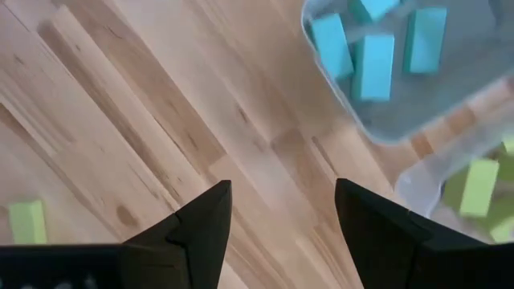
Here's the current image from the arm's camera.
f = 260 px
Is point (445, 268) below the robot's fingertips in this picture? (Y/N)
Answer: Y.
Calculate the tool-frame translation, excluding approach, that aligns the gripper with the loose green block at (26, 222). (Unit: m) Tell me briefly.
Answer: 0.296 meters left and 0.141 meters down, then it's aligned.
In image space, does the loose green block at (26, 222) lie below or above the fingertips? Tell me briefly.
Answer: The loose green block at (26, 222) appears below the fingertips in the photo.
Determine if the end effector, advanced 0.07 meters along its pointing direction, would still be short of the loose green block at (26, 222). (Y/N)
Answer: Y
